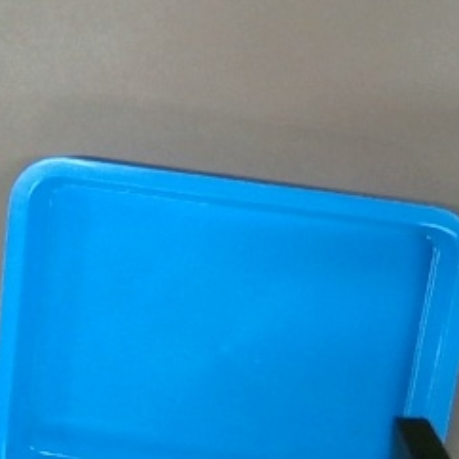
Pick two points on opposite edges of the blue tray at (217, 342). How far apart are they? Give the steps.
True size ≈ 33.2 cm
Edges: (0, 324), (455, 384)
Size in the image = √((455 − 0)² + (384 − 324)²) = 459 px
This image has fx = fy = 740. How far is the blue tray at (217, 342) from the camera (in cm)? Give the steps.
Distance = focal length × true size ÷ size in the image = 740 × 33.2 ÷ 459 = 53.5 cm
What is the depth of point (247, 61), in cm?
52.8
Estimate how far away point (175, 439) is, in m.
0.569
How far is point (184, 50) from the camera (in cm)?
52.8
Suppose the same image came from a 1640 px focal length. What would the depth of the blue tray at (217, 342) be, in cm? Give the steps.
Distance = focal length × true size ÷ size in the image = 1640 × 33.2 ÷ 459 = 118.6 cm
